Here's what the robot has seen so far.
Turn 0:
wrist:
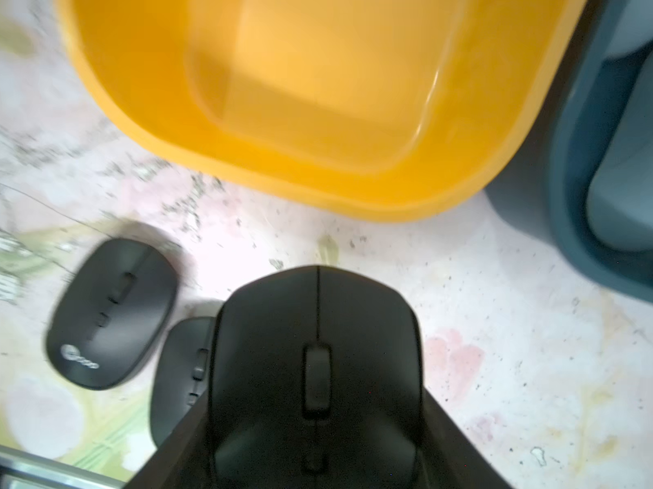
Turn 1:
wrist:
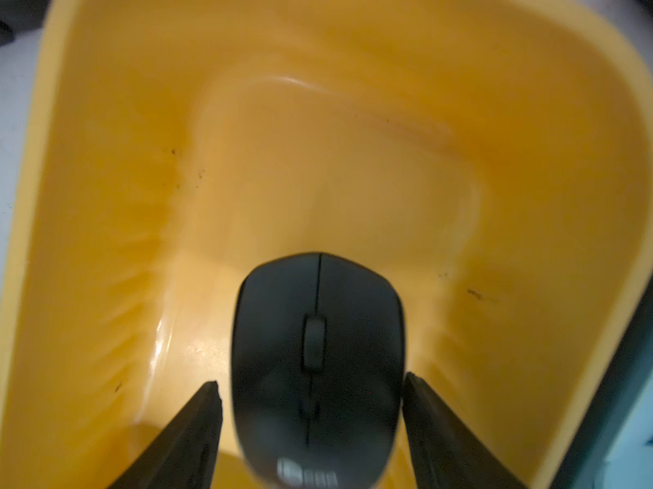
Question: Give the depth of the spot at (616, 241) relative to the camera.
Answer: 8.4cm.

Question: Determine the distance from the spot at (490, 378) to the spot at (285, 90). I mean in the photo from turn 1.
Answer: 14.0cm.

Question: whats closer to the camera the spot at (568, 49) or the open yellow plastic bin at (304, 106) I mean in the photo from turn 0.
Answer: The spot at (568, 49).

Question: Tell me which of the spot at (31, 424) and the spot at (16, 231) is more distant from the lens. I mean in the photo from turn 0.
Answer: The spot at (31, 424).

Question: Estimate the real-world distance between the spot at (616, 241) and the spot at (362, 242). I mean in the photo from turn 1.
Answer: 8.5cm.

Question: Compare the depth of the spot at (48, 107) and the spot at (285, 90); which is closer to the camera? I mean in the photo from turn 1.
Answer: The spot at (48, 107).

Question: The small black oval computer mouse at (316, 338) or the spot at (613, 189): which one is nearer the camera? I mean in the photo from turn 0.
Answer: The small black oval computer mouse at (316, 338).

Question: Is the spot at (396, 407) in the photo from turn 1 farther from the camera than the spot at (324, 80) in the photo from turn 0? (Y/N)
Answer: N.

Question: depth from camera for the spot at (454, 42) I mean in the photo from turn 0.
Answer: 14.5cm.

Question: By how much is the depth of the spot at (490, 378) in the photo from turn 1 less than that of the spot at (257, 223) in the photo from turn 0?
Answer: 5.8cm.

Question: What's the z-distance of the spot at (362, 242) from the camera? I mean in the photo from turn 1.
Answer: 13.8cm.

